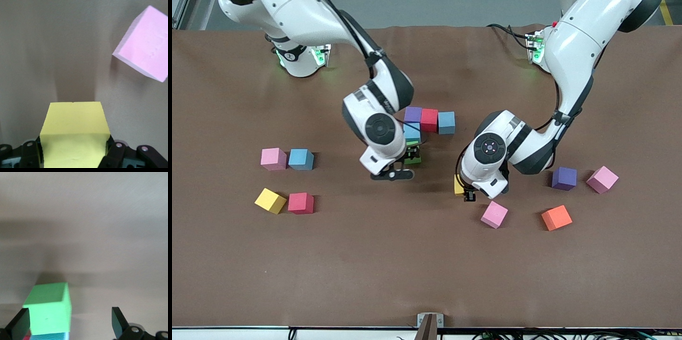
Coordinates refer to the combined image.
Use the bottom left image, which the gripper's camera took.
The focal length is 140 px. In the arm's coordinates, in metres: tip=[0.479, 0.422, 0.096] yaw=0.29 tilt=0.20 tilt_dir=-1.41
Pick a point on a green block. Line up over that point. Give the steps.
Green block: pixel (50, 311)
Where the gripper would land: (75, 274)
Error right in the image ≈ -0.034 m
Error up in the image ≈ -0.030 m
Image right, in the arm's axes = (cos(yaw), sin(yaw)) = (cos(0.29), sin(0.29)) = (0.958, 0.286)
Image up, in the arm's axes = (-sin(yaw), cos(yaw)) = (-0.286, 0.958)
Move = error right · image right + error up · image up = -0.034 · (0.958, 0.286) + (-0.030) · (-0.286, 0.958) = (-0.024, -0.038) m
Target = tip + move = (0.479, 0.422) + (-0.024, -0.038) = (0.455, 0.384) m
Distance to move = √((-0.024)² + (-0.038)²) = 0.045 m
Lined up before the move (within 0.02 m)? 0.045 ≥ 0.02, so no
